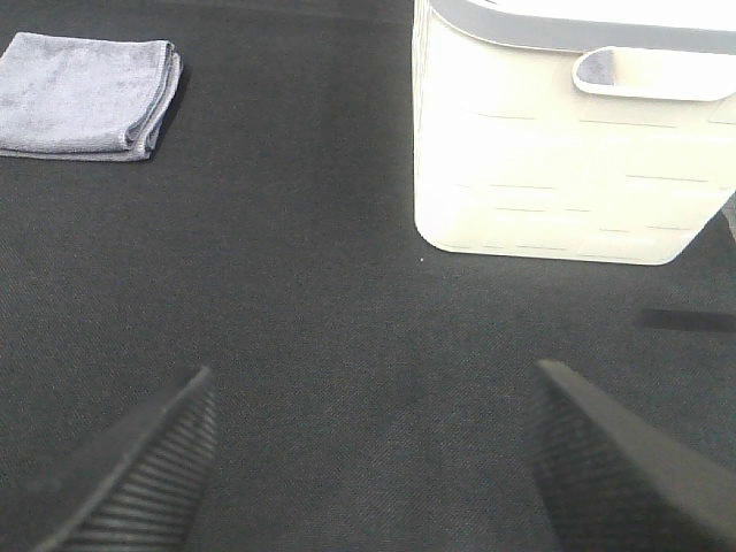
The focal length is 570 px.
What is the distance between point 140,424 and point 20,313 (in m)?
0.378

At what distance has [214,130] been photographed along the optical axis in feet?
1.763

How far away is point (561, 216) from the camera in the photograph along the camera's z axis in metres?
0.415

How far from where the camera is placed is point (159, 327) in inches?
15.96

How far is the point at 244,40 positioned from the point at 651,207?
449mm

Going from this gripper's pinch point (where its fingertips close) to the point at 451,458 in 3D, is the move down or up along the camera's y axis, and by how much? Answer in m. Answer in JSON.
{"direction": "down", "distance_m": 0.094}

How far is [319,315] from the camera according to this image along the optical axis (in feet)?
1.374

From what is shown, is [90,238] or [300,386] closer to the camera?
[300,386]

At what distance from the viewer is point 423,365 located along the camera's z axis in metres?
0.398

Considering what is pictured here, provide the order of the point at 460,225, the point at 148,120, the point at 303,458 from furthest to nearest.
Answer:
the point at 148,120 → the point at 460,225 → the point at 303,458

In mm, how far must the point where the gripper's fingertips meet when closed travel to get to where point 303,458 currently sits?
255

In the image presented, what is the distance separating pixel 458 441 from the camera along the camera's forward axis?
14.43 inches

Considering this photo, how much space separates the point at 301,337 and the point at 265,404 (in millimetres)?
54

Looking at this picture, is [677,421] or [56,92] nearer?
[677,421]

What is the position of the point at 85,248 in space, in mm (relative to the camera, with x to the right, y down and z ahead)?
(-217, -6, 444)

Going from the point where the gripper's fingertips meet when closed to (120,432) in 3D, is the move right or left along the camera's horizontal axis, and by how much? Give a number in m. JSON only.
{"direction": "left", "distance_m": 0.038}

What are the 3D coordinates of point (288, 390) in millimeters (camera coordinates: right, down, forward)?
(-53, 89, 381)

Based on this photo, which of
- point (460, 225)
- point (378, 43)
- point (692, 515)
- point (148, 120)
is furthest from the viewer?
point (378, 43)

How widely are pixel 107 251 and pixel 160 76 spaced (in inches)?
8.00

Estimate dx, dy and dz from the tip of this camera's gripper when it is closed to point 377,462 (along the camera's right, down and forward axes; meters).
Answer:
(0.006, 0.096, 0.235)

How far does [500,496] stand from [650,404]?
0.414ft

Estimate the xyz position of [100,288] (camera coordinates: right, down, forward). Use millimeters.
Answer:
(-195, 23, 423)

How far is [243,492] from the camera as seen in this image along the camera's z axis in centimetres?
34.0

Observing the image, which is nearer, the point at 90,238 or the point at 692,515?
the point at 692,515

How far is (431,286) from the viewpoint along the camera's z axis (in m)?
0.440

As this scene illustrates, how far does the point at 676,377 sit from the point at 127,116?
1.614 ft

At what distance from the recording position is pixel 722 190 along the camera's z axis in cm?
38.3
